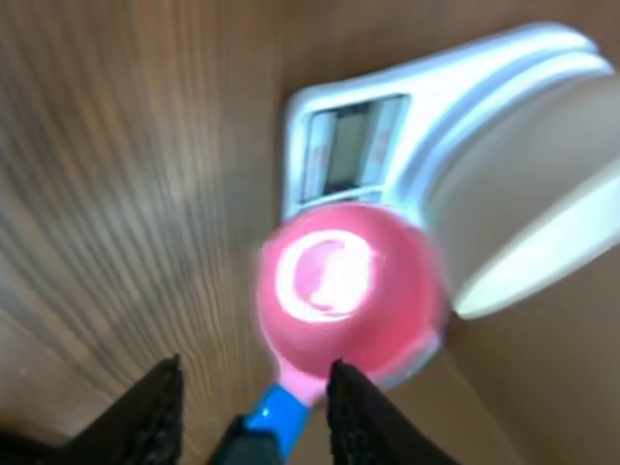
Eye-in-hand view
* **the blue handle at 278,417 lateral offset from jaws (centimetres):** right: 0.7
* **the blue handle at 278,417 ahead of fingertips along the gripper's axis (centimetres):** 4.3
